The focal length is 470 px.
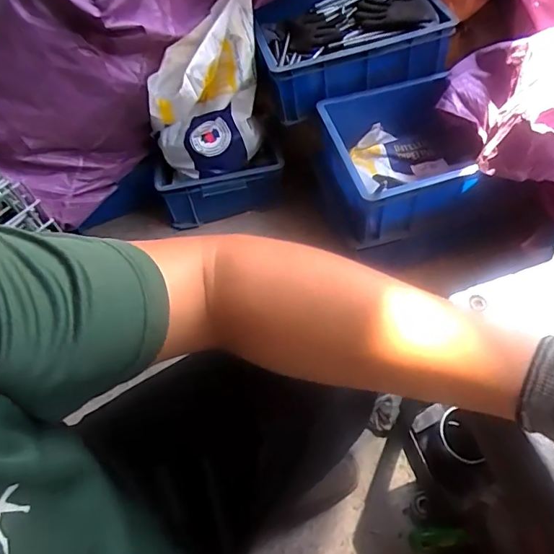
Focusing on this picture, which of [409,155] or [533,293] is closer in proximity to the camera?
[533,293]

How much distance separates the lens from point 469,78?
34.12 inches

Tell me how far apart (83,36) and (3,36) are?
0.132 metres

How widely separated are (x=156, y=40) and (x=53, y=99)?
0.225 meters

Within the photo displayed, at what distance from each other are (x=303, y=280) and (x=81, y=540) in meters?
0.198

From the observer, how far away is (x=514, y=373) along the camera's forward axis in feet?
0.872

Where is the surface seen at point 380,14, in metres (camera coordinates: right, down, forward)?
(0.231, -0.585, 0.980)

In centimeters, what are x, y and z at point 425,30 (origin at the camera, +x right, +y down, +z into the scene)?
(30.1, -49.8, 88.7)

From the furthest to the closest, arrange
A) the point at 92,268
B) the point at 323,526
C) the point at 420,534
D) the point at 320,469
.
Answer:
the point at 323,526 → the point at 420,534 → the point at 320,469 → the point at 92,268

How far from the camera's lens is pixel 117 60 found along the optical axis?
86.5 cm

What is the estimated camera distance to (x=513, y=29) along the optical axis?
3.365ft

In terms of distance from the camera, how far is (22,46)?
0.805 metres

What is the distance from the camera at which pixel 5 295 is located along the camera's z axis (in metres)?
0.257

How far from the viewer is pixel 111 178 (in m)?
1.030

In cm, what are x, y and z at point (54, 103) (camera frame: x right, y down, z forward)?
(-40.8, -32.2, 87.1)

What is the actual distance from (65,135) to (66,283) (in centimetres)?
75.6

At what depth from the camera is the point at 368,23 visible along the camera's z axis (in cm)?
99.5

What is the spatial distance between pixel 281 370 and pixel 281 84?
0.705 m

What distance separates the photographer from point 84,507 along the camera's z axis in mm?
297

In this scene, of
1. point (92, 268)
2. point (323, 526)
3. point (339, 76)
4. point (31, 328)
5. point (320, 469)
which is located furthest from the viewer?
point (339, 76)

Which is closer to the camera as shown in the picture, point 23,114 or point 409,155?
point 23,114

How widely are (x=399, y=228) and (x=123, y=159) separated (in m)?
0.621

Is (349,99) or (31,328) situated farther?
(349,99)
